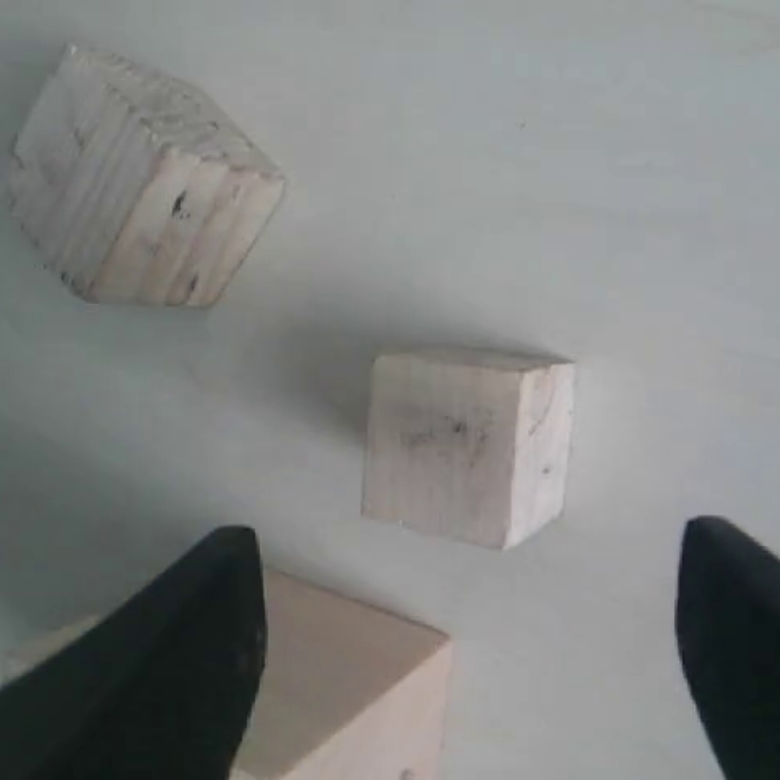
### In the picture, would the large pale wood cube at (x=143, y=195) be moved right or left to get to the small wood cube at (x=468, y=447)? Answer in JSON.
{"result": "right"}

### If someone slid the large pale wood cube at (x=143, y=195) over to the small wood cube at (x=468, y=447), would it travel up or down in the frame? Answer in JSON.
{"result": "down"}

